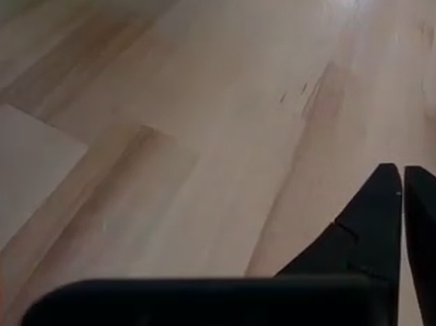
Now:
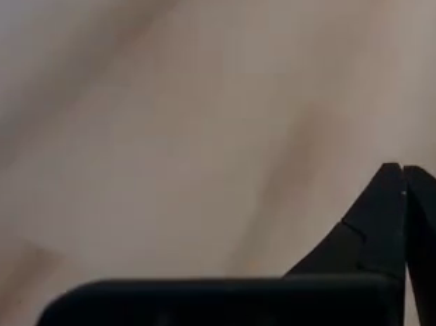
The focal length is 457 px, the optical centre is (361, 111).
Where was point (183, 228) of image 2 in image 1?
[252, 131]
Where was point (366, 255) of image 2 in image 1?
on the gripper
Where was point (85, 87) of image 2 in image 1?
[159, 13]
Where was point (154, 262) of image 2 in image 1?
[235, 152]
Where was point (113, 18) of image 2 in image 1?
out of view
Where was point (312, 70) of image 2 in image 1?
[327, 36]
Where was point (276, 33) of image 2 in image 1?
[297, 3]
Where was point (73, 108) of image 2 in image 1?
[153, 27]
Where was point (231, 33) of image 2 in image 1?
out of view
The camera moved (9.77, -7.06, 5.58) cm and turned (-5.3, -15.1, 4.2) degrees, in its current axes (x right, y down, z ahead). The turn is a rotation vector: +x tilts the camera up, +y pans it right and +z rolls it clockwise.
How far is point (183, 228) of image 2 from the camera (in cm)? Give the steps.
In image 1: (252, 131)
Lens distortion: small
Corrected for the turn = (252, 131) rotated by (5.3, 15.1, -4.2) degrees = (375, 92)
Shift in x = 375 − 183 = 192 px
Pixels from centre = 375 − 361 = 14 px
Depth = (focal length × move right − pixels from centre × move ahead) ÷ shift = (457 × 9.77 − 14 × 5.58) ÷ 192 = (4464.89 − 78.12) ÷ 192 = 4386.77 ÷ 192 = 22.8 cm
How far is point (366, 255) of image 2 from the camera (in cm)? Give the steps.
In image 1: it moves with the camera, so can't triangulate
Depth ≈ 6.4 cm
